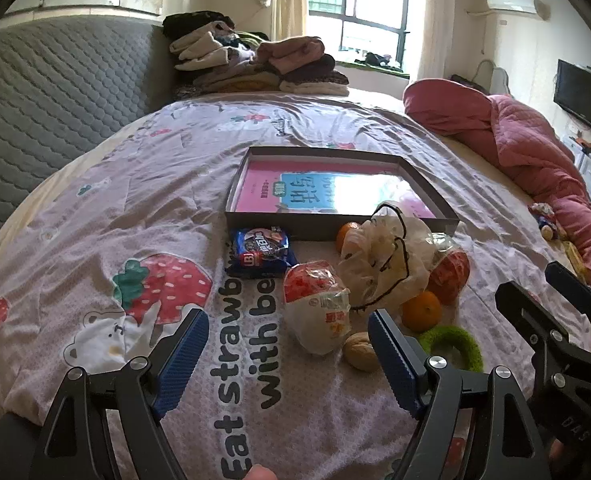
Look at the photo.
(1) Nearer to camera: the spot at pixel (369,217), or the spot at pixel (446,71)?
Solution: I'd say the spot at pixel (369,217).
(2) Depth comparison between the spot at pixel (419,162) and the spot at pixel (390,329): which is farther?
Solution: Looks like the spot at pixel (419,162).
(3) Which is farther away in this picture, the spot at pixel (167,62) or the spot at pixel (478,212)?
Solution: The farther one is the spot at pixel (167,62).
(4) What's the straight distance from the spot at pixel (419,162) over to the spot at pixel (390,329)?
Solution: It's about 530 millimeters.
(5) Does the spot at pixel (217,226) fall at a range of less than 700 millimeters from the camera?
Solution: yes
